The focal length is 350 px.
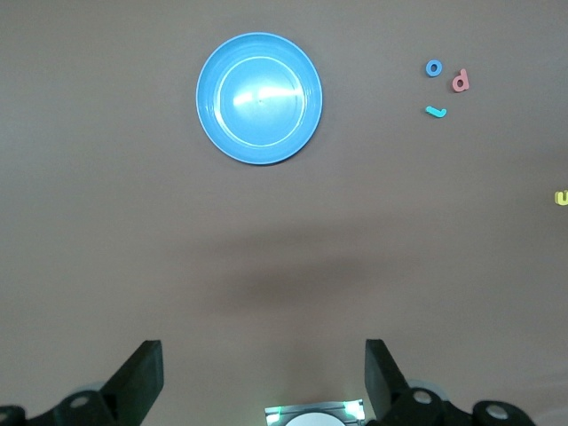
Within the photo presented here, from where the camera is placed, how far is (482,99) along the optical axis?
1.830 ft

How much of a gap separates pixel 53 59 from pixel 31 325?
47.7 cm

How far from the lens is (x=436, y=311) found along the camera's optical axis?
0.630 meters

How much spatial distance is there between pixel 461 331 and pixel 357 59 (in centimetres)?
52.2

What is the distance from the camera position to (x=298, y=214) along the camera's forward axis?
596 mm

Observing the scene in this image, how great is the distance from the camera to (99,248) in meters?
0.610

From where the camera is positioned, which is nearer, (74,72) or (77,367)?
(74,72)

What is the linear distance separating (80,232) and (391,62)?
602 millimetres

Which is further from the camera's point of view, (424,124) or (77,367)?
(77,367)

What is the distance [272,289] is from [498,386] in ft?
1.578

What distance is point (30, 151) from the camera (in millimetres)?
576

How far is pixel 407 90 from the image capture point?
1.821 ft

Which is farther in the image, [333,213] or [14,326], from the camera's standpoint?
[14,326]

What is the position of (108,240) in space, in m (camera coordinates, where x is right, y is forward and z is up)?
(-0.316, 0.607, -0.041)

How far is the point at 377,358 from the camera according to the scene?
130 mm

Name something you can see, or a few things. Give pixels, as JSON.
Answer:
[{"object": "yellow letter", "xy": [561, 199]}]

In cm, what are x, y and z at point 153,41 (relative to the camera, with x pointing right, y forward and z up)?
(-21.2, 54.2, 27.9)

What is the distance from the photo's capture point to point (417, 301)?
0.627 metres
